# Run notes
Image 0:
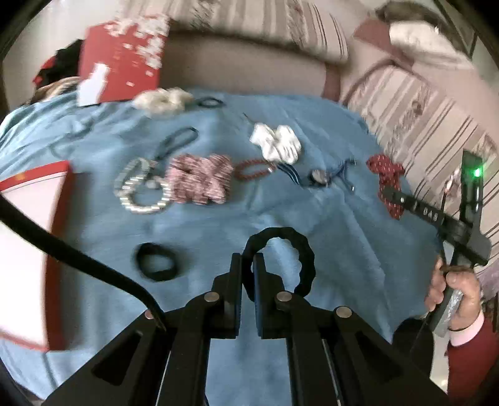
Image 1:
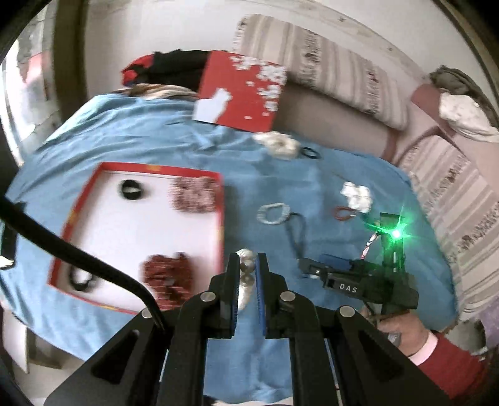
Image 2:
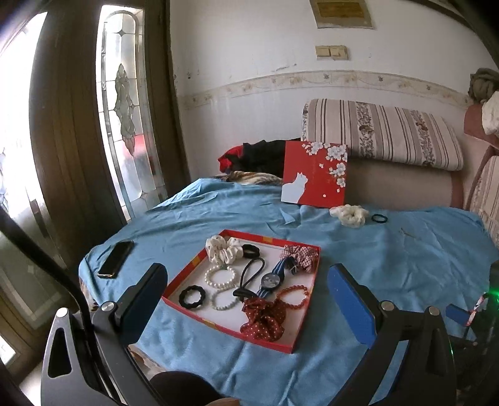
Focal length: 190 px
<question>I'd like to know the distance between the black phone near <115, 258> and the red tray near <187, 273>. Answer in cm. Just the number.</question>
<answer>26.7</answer>
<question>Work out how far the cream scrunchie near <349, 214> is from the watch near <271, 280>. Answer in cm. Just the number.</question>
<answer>34.3</answer>
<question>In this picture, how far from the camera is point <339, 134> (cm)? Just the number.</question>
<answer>63.7</answer>
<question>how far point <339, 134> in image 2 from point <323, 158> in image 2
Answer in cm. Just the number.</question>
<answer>13.7</answer>
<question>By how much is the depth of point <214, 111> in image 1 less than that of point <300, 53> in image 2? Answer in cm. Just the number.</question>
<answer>24.3</answer>
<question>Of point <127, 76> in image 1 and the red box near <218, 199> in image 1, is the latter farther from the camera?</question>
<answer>Nope</answer>
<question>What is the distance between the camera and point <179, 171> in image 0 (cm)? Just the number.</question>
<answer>23.0</answer>
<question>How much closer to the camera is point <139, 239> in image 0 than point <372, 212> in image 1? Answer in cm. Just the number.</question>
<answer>26.2</answer>
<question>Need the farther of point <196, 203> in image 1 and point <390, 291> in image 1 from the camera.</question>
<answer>point <196, 203> in image 1</answer>
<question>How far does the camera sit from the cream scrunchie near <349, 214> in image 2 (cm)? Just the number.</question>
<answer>53.7</answer>
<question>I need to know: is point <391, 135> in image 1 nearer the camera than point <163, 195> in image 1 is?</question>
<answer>Nope</answer>
